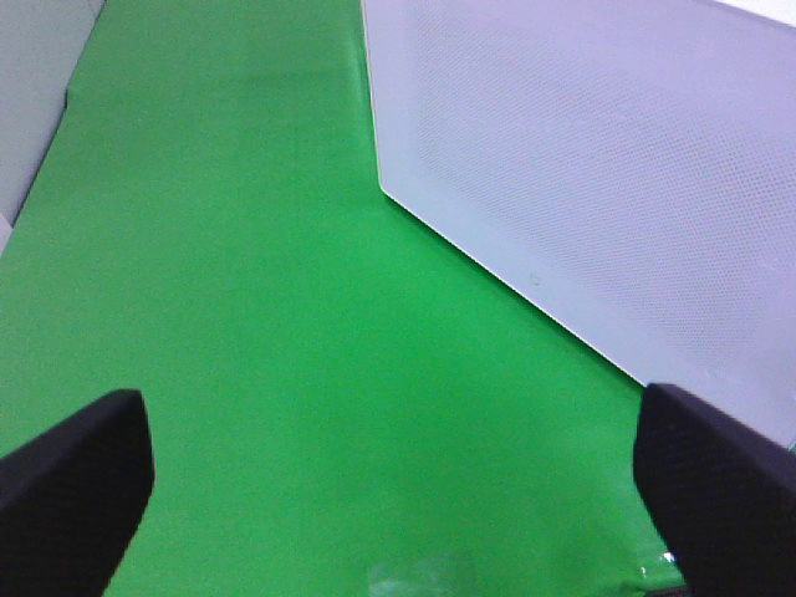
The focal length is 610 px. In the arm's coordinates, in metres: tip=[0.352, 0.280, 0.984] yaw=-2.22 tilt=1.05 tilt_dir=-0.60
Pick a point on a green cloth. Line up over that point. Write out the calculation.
Green cloth: pixel (377, 425)
Where the gripper would land: below the picture
Offset right in the picture ~ -0.032 m
Offset up in the picture ~ 0.128 m
Picture right, in the arm's axes = (cos(yaw), sin(yaw)) = (cos(-2.22), sin(-2.22)) = (-0.605, -0.797)
Picture up, in the arm's axes = (-sin(yaw), cos(yaw)) = (0.797, -0.605)
Move = offset right * picture right + offset up * picture up = -0.032 * (-0.605, -0.797) + 0.128 * (0.797, -0.605) = (0.121, -0.052) m
Goal = tip + move = (0.352, 0.280) + (0.121, -0.052) = (0.473, 0.228) m
Distance to move = sqrt(0.121**2 + (-0.052)**2) = 0.132 m
Already lined up (within 0.02 m)? 0.132 >= 0.02, so no
